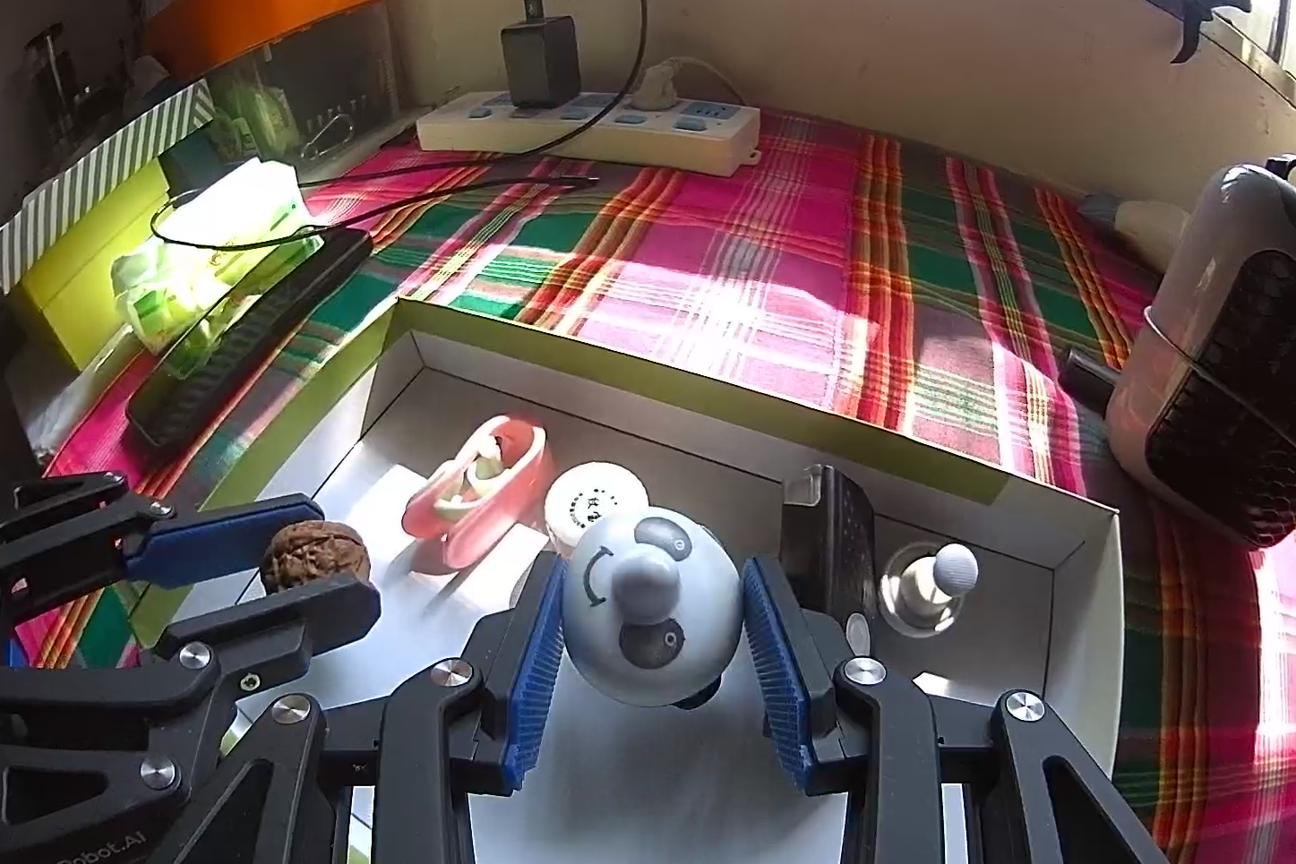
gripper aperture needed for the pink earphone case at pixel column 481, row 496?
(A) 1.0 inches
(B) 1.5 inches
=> A
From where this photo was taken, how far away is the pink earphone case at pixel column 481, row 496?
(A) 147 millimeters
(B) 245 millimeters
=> A
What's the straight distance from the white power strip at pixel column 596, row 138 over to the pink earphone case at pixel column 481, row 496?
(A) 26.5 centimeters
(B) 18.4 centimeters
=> A
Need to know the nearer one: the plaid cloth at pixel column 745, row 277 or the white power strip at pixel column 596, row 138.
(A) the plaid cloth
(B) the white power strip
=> A
